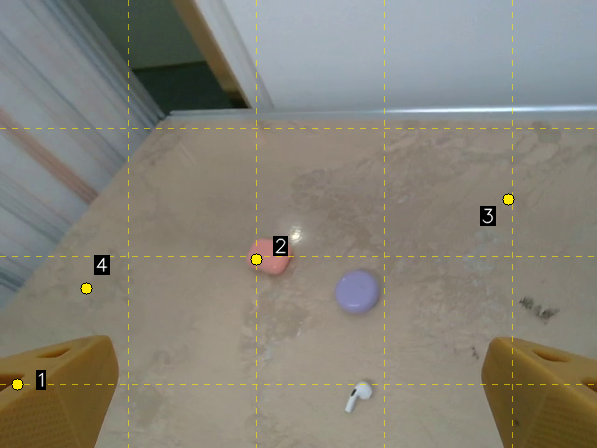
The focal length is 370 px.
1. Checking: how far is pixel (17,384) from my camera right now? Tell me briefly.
Around 6.9 centimetres.
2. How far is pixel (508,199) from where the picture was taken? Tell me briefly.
Maybe 42.9 centimetres.
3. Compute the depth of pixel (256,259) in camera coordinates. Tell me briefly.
The camera is 48.7 centimetres from pixel (256,259).
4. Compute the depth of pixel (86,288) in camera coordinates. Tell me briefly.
About 60.2 centimetres from the camera.
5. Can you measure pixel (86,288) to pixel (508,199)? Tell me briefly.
Roughly 64.3 centimetres.
